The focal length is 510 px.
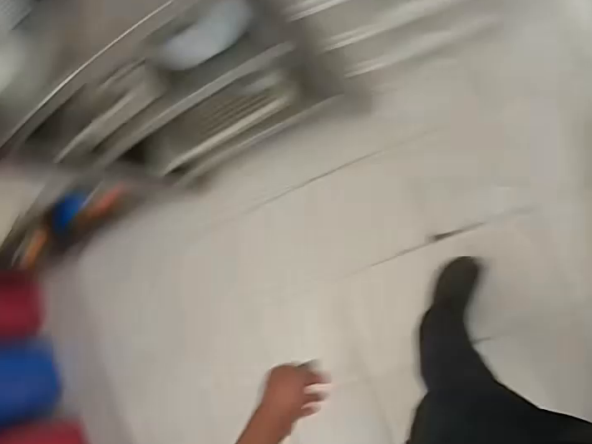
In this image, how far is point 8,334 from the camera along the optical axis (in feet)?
5.045

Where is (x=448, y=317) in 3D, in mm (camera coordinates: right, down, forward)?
(366, 230, 1177)

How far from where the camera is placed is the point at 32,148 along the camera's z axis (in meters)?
1.034

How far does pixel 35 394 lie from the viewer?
62.40 inches

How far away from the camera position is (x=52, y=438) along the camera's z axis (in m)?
1.617

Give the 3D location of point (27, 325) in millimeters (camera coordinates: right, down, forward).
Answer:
(-1008, 321, 1660)

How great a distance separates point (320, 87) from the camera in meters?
1.248

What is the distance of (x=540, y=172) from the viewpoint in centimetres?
118.4

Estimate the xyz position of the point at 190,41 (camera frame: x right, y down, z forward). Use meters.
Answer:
(-0.223, -0.349, 0.945)

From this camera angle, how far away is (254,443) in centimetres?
54.4

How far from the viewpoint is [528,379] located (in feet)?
3.766

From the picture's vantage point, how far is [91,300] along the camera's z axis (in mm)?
1691
